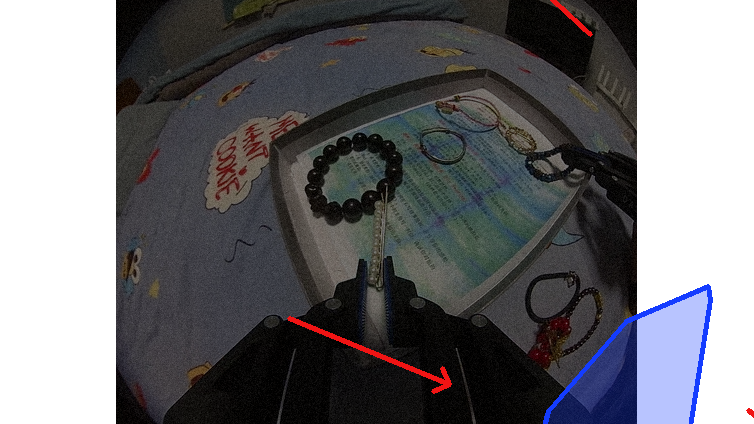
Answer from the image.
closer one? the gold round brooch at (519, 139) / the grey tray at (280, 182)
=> The grey tray
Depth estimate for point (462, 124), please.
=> 7.3 in
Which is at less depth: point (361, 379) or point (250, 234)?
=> Point (361, 379)
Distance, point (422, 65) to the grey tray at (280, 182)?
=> 12.3 in
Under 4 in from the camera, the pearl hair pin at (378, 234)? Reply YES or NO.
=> NO
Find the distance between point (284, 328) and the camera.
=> 2.5 in
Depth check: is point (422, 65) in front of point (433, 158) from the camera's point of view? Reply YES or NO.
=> NO
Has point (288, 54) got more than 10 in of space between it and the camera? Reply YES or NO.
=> YES
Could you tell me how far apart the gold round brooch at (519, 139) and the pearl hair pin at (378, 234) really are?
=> 7.4 in
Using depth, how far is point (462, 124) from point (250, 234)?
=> 9.2 in
